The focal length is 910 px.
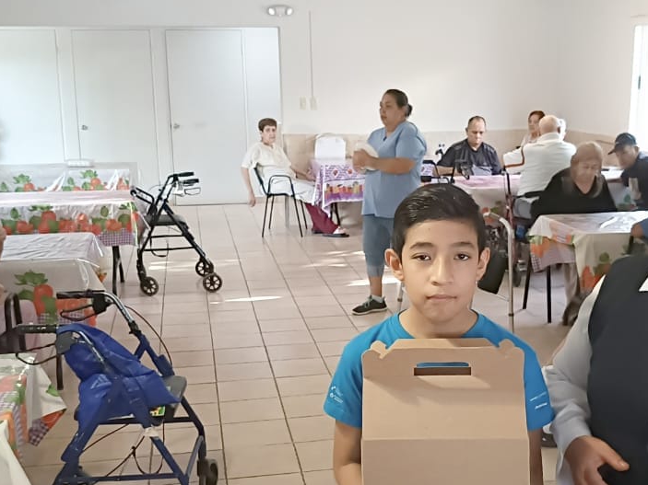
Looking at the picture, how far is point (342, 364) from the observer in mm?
1423

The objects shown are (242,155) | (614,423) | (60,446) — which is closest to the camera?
(614,423)

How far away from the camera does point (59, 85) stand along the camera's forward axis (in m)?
10.0

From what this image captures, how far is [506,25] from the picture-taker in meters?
9.83

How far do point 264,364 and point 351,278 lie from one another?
6.83 ft

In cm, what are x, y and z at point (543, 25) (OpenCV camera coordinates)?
(238, -235, 988)

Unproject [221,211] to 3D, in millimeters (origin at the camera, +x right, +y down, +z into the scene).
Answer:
(-1107, -334, 10029)

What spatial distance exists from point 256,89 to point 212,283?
14.2 feet

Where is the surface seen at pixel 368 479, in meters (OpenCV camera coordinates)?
(0.06, 0.32, 1.23)

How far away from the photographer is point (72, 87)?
1001 cm

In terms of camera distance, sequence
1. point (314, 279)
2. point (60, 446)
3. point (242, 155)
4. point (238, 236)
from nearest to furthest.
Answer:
point (60, 446) → point (314, 279) → point (238, 236) → point (242, 155)

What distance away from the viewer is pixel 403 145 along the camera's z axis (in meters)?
5.29

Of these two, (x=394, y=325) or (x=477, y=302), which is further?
(x=477, y=302)

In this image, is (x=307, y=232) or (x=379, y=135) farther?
(x=307, y=232)

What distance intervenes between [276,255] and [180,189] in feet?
10.1

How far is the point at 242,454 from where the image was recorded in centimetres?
360

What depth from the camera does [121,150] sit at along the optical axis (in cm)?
1019

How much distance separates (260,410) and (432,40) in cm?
658

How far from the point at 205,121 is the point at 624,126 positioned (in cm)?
451

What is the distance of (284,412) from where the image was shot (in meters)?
4.03

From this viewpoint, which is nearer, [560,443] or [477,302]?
[560,443]

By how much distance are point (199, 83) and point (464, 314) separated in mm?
9063

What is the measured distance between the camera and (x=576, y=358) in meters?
1.49
